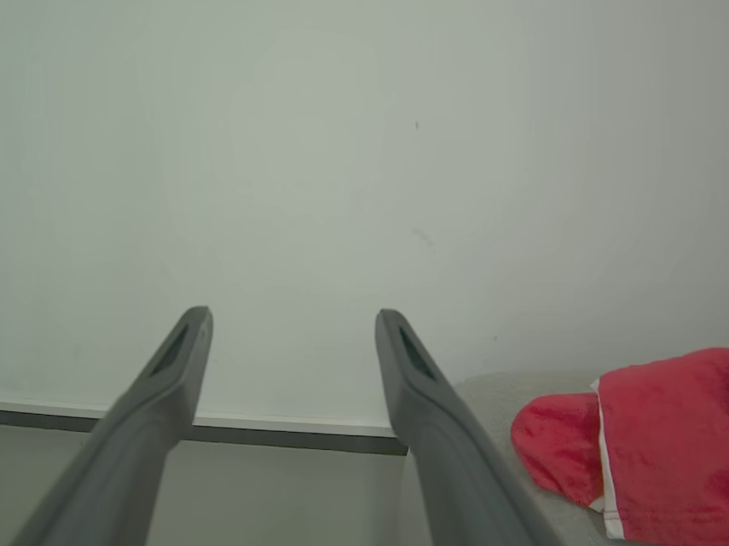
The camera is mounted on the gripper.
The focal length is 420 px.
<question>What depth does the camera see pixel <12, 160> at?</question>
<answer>approx. 60.8 cm</answer>
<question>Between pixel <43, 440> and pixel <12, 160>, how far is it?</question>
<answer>approx. 56.6 cm</answer>
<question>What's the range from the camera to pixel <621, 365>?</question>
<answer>approx. 74.5 cm</answer>
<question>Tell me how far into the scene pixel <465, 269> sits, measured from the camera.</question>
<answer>approx. 68.3 cm</answer>
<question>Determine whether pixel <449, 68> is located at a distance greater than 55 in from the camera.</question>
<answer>no</answer>
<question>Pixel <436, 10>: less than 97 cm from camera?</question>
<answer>yes</answer>
